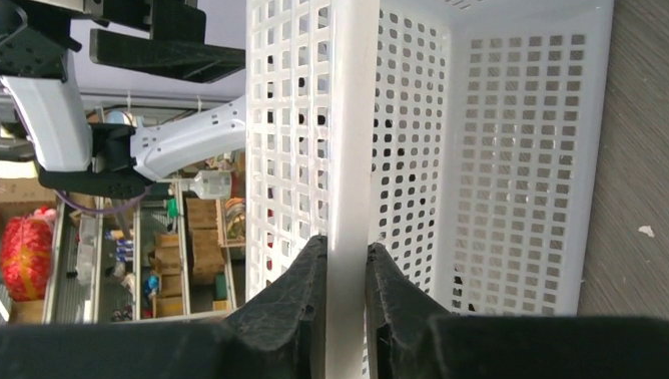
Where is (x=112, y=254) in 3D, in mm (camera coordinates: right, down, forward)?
(-1935, 568, 3868)

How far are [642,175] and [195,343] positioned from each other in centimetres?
31.6

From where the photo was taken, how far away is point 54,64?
16.45 inches

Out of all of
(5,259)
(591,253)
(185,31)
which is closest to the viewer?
(591,253)

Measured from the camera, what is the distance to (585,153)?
0.936ft

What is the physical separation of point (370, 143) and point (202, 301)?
405.4 centimetres

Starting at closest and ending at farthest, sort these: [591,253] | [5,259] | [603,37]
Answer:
[603,37], [591,253], [5,259]

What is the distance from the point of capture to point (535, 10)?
11.11 inches

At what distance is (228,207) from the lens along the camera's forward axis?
3.956 metres

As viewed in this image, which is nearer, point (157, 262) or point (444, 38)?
point (444, 38)

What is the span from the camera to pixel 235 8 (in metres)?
0.798

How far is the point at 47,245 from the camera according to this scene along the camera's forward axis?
3680 mm

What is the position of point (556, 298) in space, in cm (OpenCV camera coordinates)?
(16.1, 7.9, 30.4)

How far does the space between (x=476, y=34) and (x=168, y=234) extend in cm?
409.6

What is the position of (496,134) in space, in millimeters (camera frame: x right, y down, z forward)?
(117, -39, 307)

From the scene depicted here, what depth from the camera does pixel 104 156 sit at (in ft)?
1.947

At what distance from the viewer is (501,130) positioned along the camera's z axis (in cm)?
30.6

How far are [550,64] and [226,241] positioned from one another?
369.9 centimetres

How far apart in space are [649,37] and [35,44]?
47.8cm

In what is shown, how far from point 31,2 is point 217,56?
0.588ft

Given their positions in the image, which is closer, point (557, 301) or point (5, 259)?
point (557, 301)

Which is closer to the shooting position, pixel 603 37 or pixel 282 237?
pixel 282 237

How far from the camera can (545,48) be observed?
11.31 inches
